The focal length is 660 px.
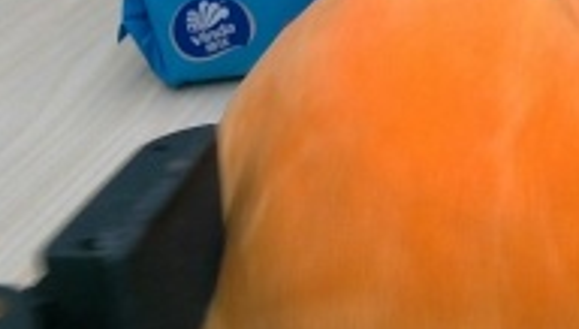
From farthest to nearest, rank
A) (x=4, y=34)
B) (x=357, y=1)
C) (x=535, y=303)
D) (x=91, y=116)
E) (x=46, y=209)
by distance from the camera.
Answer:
(x=4, y=34) → (x=91, y=116) → (x=46, y=209) → (x=357, y=1) → (x=535, y=303)

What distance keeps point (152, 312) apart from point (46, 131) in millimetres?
252

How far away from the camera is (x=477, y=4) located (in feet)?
0.29

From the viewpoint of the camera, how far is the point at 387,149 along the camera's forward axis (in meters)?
0.08

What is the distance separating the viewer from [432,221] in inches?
2.97

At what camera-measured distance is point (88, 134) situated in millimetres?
299

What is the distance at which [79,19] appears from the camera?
0.39m

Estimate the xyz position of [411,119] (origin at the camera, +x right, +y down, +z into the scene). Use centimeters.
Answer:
(1.5, -0.6, 8.1)

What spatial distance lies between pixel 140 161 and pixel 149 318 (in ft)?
0.07

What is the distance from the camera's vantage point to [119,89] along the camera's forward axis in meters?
0.32

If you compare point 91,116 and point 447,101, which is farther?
point 91,116

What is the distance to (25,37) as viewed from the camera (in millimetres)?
382

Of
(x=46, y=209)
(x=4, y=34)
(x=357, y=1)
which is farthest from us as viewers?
(x=4, y=34)

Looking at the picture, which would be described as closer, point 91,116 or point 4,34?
point 91,116

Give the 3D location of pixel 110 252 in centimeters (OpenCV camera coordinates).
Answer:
(-1.7, 0.8, 6.8)

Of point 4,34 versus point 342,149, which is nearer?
point 342,149

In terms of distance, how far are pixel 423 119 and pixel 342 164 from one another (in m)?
0.01

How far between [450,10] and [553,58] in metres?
0.02

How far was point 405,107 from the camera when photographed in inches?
3.22

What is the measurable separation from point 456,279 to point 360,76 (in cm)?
2.9

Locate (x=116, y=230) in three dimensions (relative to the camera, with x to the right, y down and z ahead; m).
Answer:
(-0.017, 0.007, 0.071)

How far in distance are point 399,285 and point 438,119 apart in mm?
21

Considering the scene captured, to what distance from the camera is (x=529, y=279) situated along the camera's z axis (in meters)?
0.07
